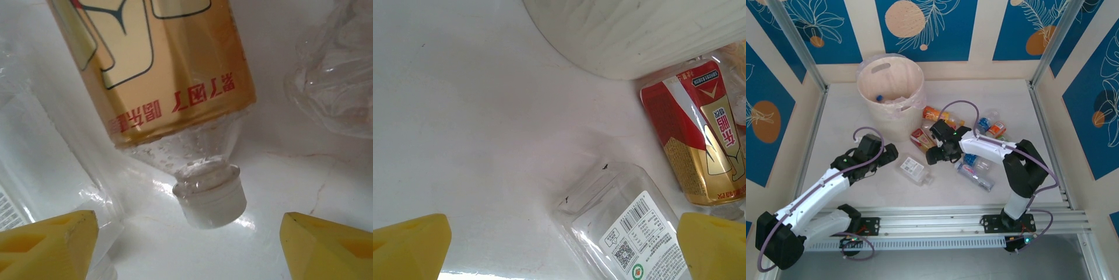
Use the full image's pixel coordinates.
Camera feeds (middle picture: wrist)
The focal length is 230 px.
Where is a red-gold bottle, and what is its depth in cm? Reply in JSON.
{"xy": [700, 134], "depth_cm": 21.3}
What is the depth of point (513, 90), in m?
0.212
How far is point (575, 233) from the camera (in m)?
0.182
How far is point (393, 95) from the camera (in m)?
0.179
